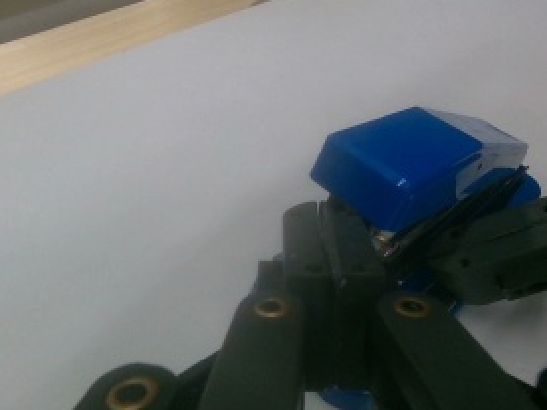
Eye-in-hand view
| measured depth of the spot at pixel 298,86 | 9.7 inches |
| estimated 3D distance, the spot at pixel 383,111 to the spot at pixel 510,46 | 5.0 inches |
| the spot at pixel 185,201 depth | 7.2 inches |
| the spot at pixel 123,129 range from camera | 8.4 inches |
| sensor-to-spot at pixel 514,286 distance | 4.9 inches |
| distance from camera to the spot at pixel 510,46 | 11.4 inches |
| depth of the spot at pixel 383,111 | 9.2 inches |
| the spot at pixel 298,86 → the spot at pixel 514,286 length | 6.4 inches |
